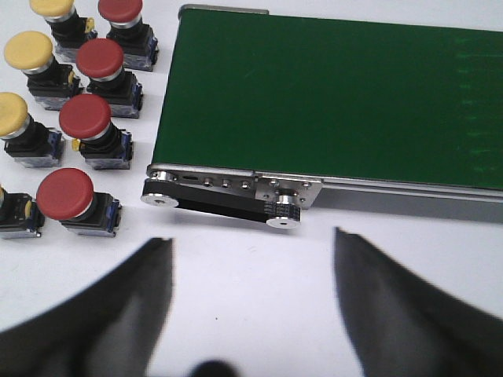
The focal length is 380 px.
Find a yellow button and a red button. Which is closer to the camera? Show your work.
Yellow button: pixel (28, 50), depth: about 31.3 cm
Red button: pixel (65, 192), depth: about 27.2 cm
Comparison: 27.2 < 31.3
Answer: red button
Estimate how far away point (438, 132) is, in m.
0.298
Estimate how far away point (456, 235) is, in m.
0.337
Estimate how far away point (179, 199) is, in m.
0.287
